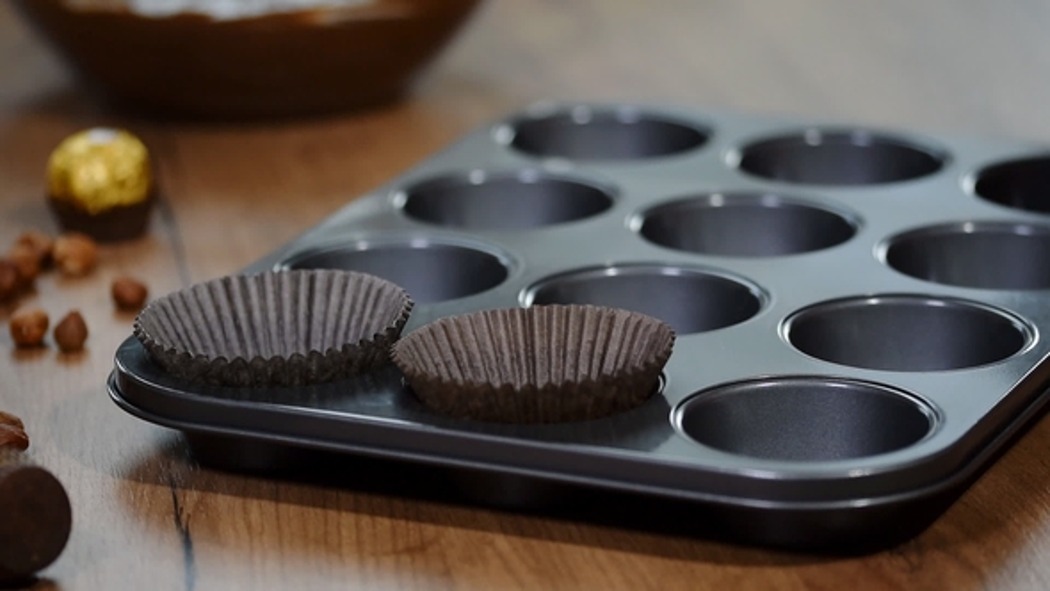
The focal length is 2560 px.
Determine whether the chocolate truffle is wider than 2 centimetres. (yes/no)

yes

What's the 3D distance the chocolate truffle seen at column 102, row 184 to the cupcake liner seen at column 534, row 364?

22 centimetres

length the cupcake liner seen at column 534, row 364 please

7 centimetres

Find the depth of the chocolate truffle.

80 centimetres

